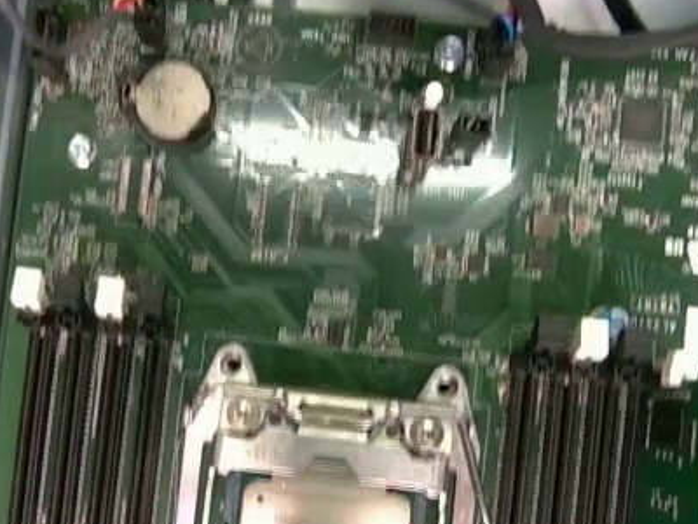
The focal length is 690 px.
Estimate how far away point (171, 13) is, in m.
0.18
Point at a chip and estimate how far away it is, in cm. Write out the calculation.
Pixel: (644, 114)
Edges: (642, 100), (642, 144)
Apparent size = 144 − 100 = 44 px
Physical size ≈ 1.2 cm
Depth = focal length × physical size ÷ apparent size = 690 × 1.2 ÷ 44 = 18.8 cm
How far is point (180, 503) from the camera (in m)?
0.18
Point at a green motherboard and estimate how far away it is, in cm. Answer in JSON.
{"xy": [287, 240], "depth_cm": 18.2}
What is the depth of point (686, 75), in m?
0.18
